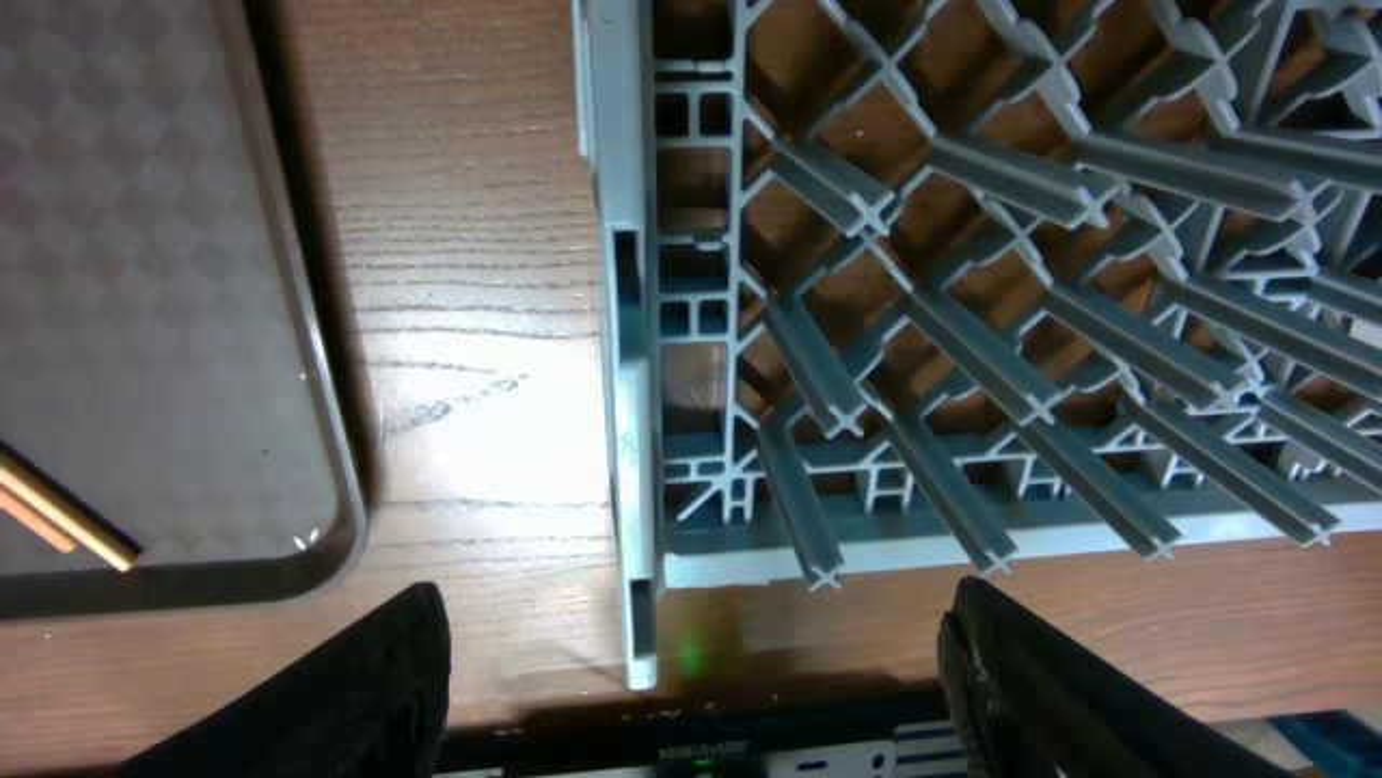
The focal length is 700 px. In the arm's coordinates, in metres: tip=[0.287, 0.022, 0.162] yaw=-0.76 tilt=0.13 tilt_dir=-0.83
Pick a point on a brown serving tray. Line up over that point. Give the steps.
Brown serving tray: at (169, 409)
Spot straight below the gripper: (644, 401)
Error right in the picture: about -0.169 m
Error up in the picture: about -0.046 m
Picture right, in the arm's axes = (cos(yaw), sin(yaw)) = (cos(-0.76), sin(-0.76)) = (0.725, -0.689)
Picture up, in the arm's axes = (-sin(yaw), cos(yaw)) = (0.689, 0.725)
Move = error right * picture right + error up * picture up = -0.169 * (0.725, -0.689) + (-0.046) * (0.689, 0.725) = (-0.154, 0.083) m
Goal = tip + move = (0.287, 0.022) + (-0.154, 0.083) = (0.133, 0.105) m
Distance to move = sqrt((-0.154)^2 + 0.083^2) = 0.175 m
Already lined up (within 0.02 m)? 0.175 >= 0.02, so no
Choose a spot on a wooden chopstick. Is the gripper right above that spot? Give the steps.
Wooden chopstick: at (70, 515)
Spot straight below the gripper: (644, 401)
Error right in the picture: about -0.216 m
Error up in the picture: about -0.088 m
Picture right, in the arm's axes = (cos(yaw), sin(yaw)) = (cos(-0.76), sin(-0.76)) = (0.725, -0.689)
Picture up, in the arm's axes = (-sin(yaw), cos(yaw)) = (0.689, 0.725)
Move = error right * picture right + error up * picture up = -0.216 * (0.725, -0.689) + (-0.088) * (0.689, 0.725) = (-0.217, 0.085) m
Goal = tip + move = (0.287, 0.022) + (-0.217, 0.085) = (0.070, 0.107) m
Distance to move = sqrt((-0.217)^2 + 0.085^2) = 0.233 m
Lined up (within 0.02 m)? 0.233 >= 0.02, so no
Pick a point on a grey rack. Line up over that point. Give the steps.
Grey rack: at (1231, 452)
Spot straight below the gripper: (644, 401)
Error right in the picture: about 0.216 m
Error up in the picture: about -0.056 m
Picture right, in the arm's axes = (cos(yaw), sin(yaw)) = (cos(-0.76), sin(-0.76)) = (0.725, -0.689)
Picture up, in the arm's axes = (-sin(yaw), cos(yaw)) = (0.689, 0.725)
Move = error right * picture right + error up * picture up = 0.216 * (0.725, -0.689) + (-0.056) * (0.689, 0.725) = (0.118, -0.189) m
Goal = tip + move = (0.287, 0.022) + (0.118, -0.189) = (0.405, -0.167) m
Distance to move = sqrt(0.118^2 + (-0.189)^2) = 0.223 m
Already lined up (within 0.02 m)? 0.223 >= 0.02, so no
